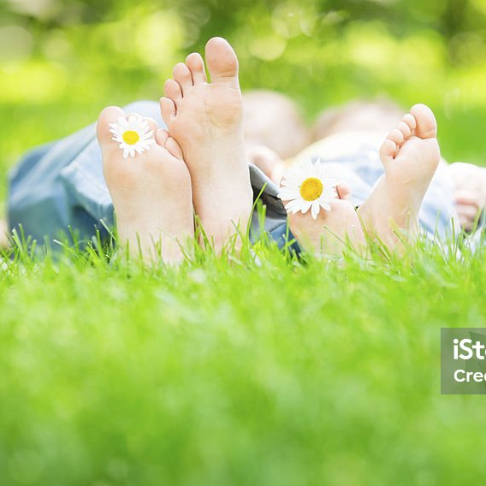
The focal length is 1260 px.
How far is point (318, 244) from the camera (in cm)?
115.3
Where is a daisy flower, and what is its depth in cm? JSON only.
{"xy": [308, 188], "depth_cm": 113.6}
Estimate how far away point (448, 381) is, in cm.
93.2
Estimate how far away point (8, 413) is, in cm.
89.7
